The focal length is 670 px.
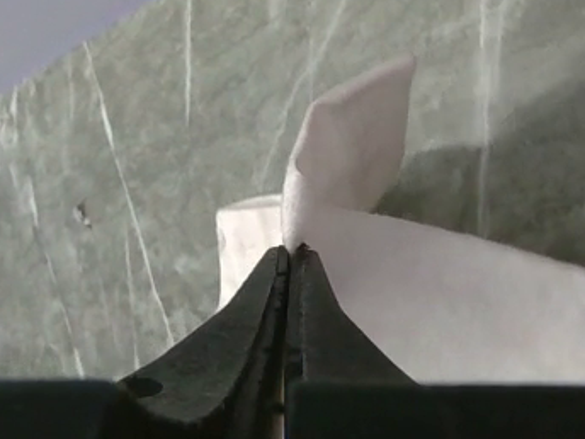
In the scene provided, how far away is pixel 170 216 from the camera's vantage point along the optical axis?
32.8cm

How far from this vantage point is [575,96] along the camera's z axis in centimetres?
19.0

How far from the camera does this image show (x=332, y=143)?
0.517 ft

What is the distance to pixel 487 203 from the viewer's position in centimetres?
21.4

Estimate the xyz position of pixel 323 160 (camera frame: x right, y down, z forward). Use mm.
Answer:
(7, -14, 156)

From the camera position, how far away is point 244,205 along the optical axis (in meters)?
0.285

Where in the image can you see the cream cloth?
(473, 307)

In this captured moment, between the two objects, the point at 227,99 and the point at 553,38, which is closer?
the point at 553,38

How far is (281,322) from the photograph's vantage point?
0.104 m

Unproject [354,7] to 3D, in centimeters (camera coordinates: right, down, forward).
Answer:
(2.3, -7.7, 23.8)

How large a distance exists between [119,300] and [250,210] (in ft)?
0.410

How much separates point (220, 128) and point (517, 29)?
14.0 centimetres

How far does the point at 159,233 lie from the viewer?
1.102 ft

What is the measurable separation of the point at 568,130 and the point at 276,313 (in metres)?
0.127

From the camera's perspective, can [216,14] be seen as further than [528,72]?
Yes

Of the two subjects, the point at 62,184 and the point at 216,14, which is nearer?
the point at 216,14

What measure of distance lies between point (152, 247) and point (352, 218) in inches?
7.77

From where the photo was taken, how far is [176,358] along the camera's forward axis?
0.291ft
